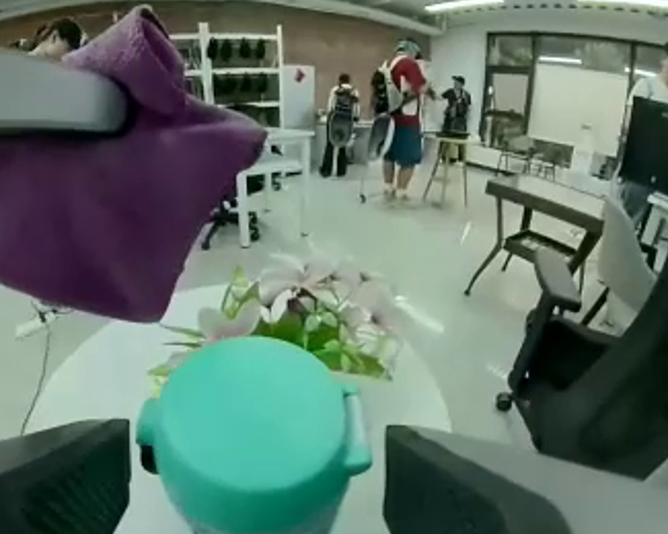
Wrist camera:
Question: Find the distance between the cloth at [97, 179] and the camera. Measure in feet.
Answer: 0.3

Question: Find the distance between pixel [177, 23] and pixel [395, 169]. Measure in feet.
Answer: 10.6

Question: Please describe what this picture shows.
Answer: A gripper is positioned around a container with a teal lid on a round white table with pink flowers, while a purple cloth hangs at the left and several people stand in the bright room beyond.

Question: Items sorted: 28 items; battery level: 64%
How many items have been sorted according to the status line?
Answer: A total of 28 items have been sorted.

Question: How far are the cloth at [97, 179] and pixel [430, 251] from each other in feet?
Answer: 7.7

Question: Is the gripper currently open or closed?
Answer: The gripper is open.

